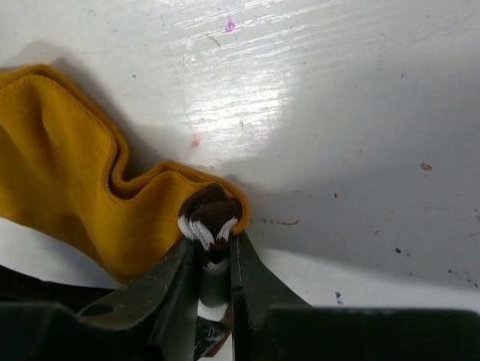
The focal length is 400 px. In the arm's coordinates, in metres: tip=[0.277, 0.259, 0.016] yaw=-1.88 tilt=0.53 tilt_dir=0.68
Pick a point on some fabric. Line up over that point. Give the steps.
Fabric: at (15, 146)
Spot straight below the gripper: (224, 227)
Gap right in the image ≈ -0.099 m
Gap up in the image ≈ 0.019 m
Image right, in the arm's axes = (cos(yaw), sin(yaw)) = (cos(-1.88), sin(-1.88)) = (-0.304, -0.953)
Image up, in the arm's axes = (-sin(yaw), cos(yaw)) = (0.953, -0.304)
Move = gap right × image right + gap up × image up = -0.099 × (-0.304, -0.953) + 0.019 × (0.953, -0.304) = (0.048, 0.089) m
Target = tip + move = (0.277, 0.259) + (0.048, 0.089) = (0.325, 0.348) m
Distance to move = √(0.048² + 0.089²) = 0.101 m
Already lined up (within 0.02 m)? 0.101 ≥ 0.02, so no
